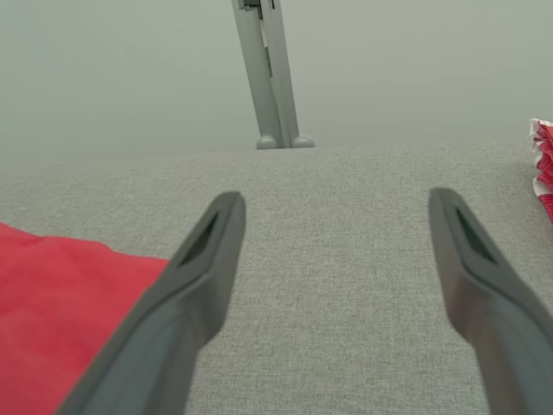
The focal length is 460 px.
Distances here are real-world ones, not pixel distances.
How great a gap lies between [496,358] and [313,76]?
0.732m

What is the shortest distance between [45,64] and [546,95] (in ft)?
2.871

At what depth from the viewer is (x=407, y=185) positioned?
41.0 cm

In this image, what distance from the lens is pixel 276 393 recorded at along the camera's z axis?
10.48 inches

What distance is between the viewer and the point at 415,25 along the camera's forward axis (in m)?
0.678

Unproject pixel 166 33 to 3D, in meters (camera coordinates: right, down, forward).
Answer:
(-0.185, -0.296, 0.779)

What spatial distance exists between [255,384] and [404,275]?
0.120m

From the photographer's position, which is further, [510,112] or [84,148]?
[84,148]

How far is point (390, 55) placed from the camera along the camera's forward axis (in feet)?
2.338

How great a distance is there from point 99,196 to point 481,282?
0.457 meters

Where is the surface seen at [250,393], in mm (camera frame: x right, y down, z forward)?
(-13, 103, 270)

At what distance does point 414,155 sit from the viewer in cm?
46.2

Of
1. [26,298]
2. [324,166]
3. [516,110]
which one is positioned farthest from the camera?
[516,110]

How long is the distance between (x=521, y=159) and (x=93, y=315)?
1.261 ft

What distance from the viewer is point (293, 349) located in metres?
0.285

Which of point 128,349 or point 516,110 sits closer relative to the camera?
point 128,349

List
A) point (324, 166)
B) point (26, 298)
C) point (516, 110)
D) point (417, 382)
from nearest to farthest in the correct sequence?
1. point (417, 382)
2. point (26, 298)
3. point (324, 166)
4. point (516, 110)

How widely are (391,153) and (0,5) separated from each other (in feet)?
2.441

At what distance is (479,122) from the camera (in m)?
0.747

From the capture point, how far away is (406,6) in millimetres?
665

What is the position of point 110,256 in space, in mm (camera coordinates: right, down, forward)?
(-113, 33, 334)

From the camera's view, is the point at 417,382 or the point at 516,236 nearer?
the point at 417,382

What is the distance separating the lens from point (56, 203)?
48.4 cm
